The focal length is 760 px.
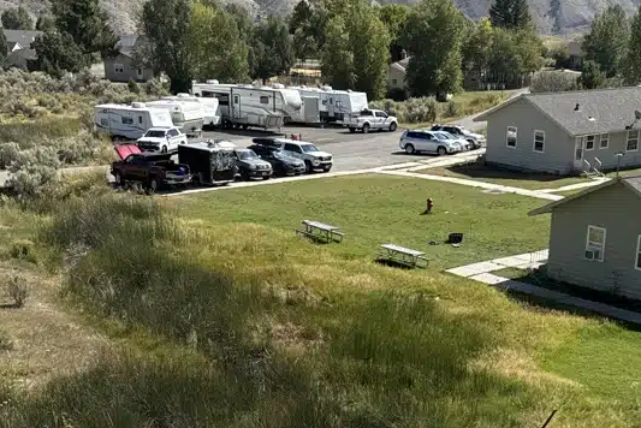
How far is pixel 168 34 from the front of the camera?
8038 cm

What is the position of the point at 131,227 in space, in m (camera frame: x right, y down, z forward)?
(-6.43, 0.46, 27.20)

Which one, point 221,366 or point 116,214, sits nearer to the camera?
point 221,366

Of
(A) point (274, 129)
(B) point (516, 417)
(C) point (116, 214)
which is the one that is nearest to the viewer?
(B) point (516, 417)

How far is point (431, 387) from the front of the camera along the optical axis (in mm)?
14429

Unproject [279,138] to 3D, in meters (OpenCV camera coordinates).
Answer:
(-2.51, -4.77, 48.56)

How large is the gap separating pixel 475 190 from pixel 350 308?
20.4 meters

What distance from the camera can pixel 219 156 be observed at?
3992 centimetres

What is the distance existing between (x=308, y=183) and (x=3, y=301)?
821 inches

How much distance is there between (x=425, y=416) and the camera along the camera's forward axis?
514 inches

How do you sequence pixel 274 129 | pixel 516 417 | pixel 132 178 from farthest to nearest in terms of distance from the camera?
pixel 274 129 → pixel 132 178 → pixel 516 417

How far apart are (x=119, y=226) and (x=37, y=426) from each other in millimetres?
16112

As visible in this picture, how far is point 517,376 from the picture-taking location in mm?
15630

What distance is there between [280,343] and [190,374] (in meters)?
3.68

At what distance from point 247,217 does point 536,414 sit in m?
20.8

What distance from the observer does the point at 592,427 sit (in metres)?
13.1

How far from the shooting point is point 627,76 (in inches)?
2808

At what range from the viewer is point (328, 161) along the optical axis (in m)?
43.8

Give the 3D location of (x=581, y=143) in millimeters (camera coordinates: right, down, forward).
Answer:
(14957, -4040, 42001)

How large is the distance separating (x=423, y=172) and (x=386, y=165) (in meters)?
3.04

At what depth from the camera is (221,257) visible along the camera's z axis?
81.4 ft

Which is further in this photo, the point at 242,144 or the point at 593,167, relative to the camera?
the point at 242,144

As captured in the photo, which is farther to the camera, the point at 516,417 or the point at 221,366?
the point at 221,366
